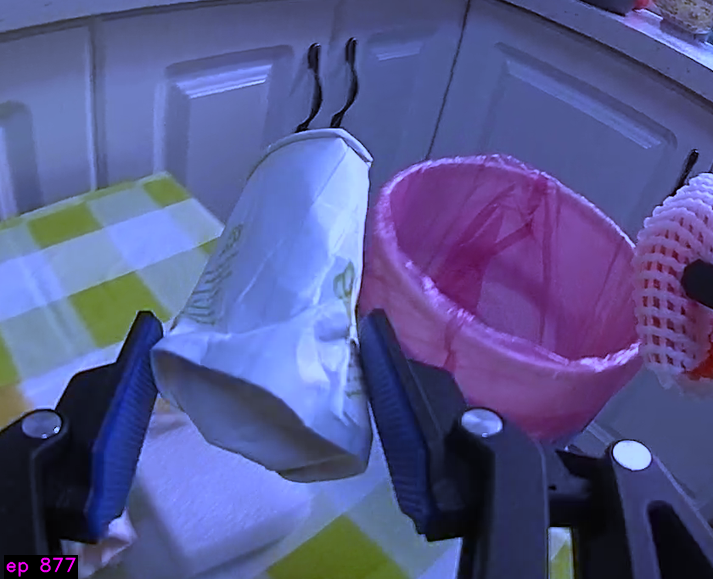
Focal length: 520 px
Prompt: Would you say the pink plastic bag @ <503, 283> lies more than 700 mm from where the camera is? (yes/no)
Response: no

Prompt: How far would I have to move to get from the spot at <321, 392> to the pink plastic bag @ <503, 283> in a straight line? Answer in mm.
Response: 451 mm

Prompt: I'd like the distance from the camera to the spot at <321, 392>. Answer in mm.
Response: 104 mm

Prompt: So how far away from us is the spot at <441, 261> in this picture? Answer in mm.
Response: 518 mm

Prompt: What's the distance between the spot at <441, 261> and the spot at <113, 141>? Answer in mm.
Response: 337 mm

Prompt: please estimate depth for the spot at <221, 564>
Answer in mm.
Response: 237 mm

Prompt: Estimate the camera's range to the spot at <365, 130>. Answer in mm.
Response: 731 mm

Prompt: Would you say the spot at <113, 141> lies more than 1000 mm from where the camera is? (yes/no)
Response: no

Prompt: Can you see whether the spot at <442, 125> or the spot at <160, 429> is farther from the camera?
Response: the spot at <442, 125>

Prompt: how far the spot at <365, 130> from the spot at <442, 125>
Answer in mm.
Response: 202 mm

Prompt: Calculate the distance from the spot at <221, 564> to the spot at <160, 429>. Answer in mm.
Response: 80 mm

